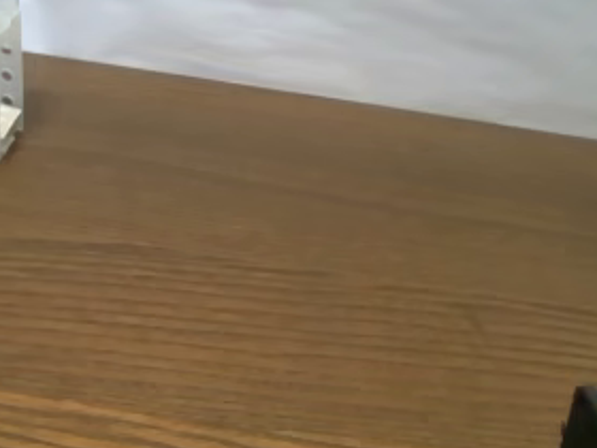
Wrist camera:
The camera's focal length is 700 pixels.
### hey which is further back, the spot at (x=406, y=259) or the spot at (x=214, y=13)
spot at (x=214, y=13)

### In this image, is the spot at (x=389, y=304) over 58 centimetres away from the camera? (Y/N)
N

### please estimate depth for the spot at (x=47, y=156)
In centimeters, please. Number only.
46.3

